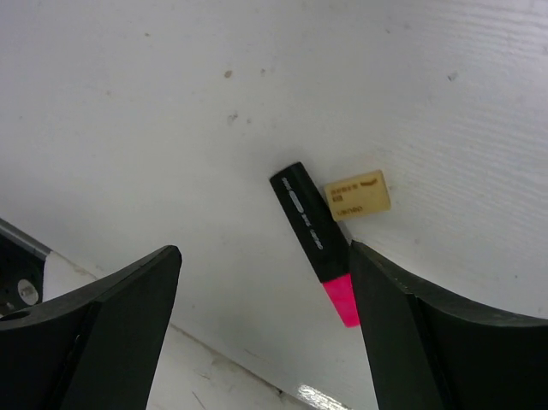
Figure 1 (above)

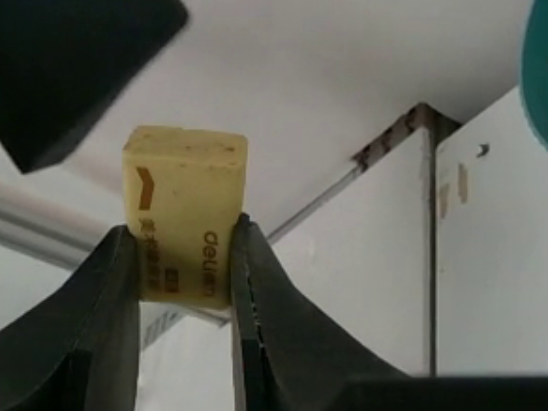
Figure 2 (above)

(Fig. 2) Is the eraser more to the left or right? left
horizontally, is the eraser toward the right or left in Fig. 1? right
